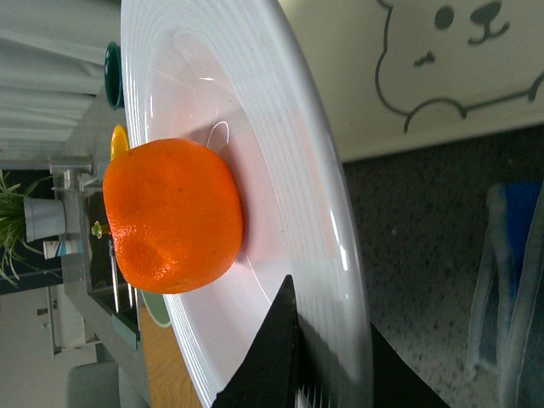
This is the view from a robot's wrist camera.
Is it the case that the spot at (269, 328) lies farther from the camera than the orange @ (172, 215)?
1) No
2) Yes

1

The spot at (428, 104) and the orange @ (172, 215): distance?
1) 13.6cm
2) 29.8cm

1

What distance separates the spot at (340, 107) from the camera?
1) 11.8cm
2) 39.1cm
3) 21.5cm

3

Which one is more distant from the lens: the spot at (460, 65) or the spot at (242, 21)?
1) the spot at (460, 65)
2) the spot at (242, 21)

1

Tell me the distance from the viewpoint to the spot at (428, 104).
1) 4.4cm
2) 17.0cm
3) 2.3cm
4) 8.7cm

2

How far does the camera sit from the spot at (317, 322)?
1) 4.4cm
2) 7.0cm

2

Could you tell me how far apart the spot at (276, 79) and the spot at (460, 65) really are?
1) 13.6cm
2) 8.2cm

1

